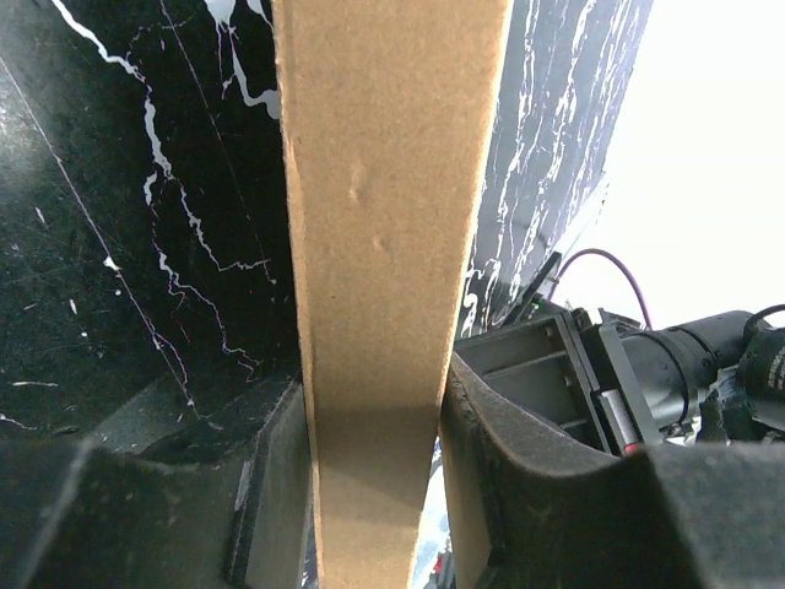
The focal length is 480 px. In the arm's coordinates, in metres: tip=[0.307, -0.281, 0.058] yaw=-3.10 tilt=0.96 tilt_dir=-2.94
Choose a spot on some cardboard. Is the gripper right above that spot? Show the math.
Cardboard: at (388, 85)
Where the gripper would land: (272, 300)
Offset right in the image ≈ -0.019 m, after correcting for the viewing angle (in raw pixels, the point is right of the landing spot)
Offset up in the image ≈ 0.090 m
Image right, in the arm's axes = (cos(yaw), sin(yaw)) = (cos(-3.10), sin(-3.10)) = (-0.999, -0.042)
Image up, in the arm's axes = (-sin(yaw), cos(yaw)) = (0.042, -0.999)
Move = offset right × image right + offset up × image up = -0.019 × (-0.999, -0.042) + 0.090 × (0.042, -0.999) = (0.023, -0.089) m
Target = tip + move = (0.307, -0.281) + (0.023, -0.089) = (0.330, -0.370) m
Length of the move = √(0.023² + (-0.089)²) = 0.092 m
Lined up (within 0.02 m)? 0.092 ≥ 0.02, so no
